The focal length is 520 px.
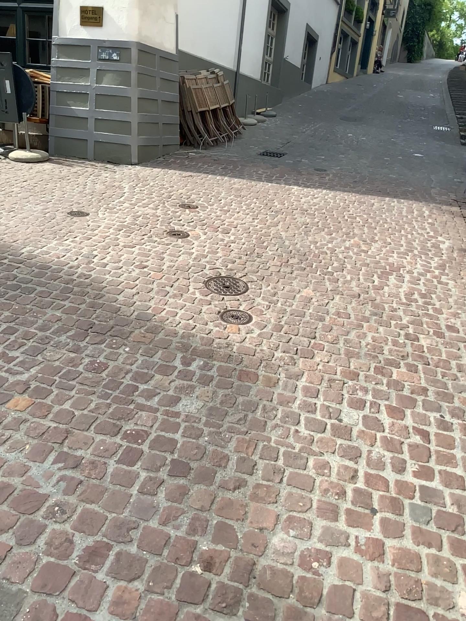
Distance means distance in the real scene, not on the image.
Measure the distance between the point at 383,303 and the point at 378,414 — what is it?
1.21 m

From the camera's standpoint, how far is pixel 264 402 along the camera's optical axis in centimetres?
241

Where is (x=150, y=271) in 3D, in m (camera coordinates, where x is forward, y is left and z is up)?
(3.55, 0.56, 0.22)

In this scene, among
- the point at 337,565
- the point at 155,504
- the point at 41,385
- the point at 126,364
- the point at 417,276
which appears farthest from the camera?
the point at 417,276

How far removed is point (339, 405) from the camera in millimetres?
2436

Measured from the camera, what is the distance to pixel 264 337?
293 cm

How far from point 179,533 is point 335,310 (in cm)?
192

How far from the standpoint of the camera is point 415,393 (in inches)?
102

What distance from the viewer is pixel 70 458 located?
1.97m

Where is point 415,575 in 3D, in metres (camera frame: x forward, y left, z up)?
(1.66, -0.59, -0.87)

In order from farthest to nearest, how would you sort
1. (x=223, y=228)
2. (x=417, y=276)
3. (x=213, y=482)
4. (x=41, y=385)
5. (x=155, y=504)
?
(x=223, y=228) > (x=417, y=276) > (x=41, y=385) > (x=213, y=482) > (x=155, y=504)

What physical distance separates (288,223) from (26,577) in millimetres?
3804

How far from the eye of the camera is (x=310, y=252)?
13.7ft

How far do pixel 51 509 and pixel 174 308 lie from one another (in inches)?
61.4

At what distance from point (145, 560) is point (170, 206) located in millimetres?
3759

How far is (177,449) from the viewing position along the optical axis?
208 cm

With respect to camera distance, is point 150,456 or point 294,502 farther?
point 150,456

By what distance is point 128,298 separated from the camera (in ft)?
10.5

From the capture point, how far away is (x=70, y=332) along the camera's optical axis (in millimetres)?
2789

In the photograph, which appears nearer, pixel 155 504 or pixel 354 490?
pixel 155 504

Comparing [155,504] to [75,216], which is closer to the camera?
[155,504]

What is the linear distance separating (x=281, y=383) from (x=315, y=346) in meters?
0.42

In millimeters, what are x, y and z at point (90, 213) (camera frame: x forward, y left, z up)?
(4621, 1274, 808)
